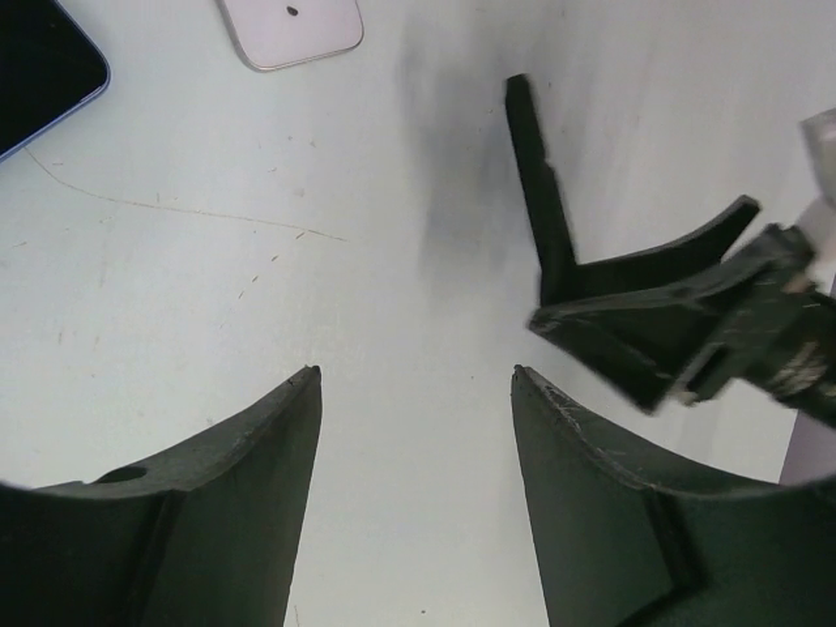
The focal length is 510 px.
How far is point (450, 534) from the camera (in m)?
0.385
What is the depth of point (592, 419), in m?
0.100
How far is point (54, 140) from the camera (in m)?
0.222
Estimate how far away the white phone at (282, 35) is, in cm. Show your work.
Physical size ~ 7.1 cm
Endpoints: (230, 35), (362, 35)
Size in pixels = 362 - 230 = 132 px
Depth = focal length * physical size / size in pixels = 510 * 7.1 / 132 = 27.4 cm
